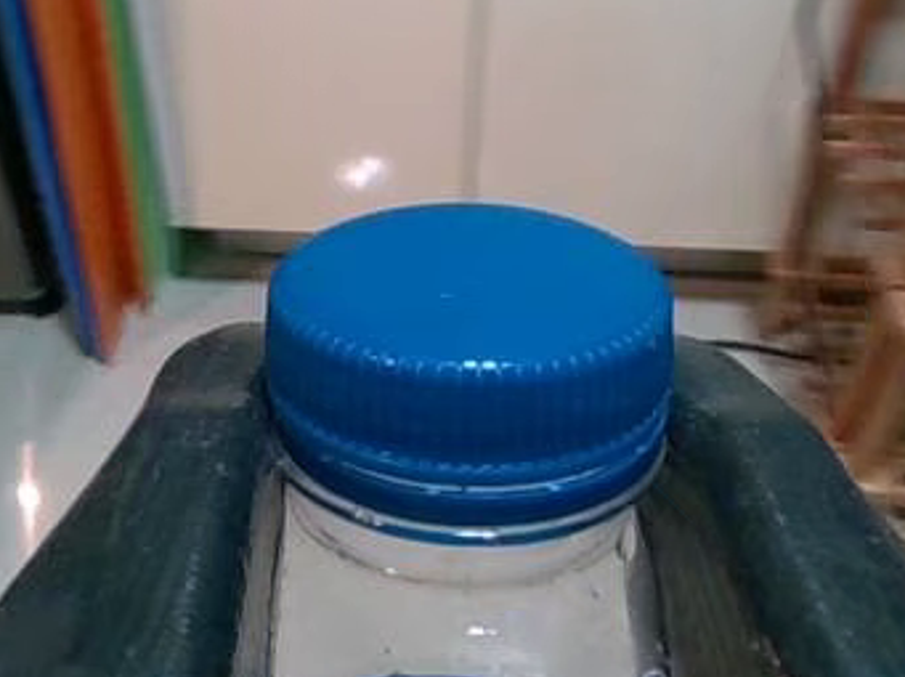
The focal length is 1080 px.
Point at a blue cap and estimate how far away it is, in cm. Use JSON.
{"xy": [471, 357], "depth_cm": 6.6}
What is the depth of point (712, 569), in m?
0.070
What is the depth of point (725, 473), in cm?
7.1
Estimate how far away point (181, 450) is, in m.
0.071
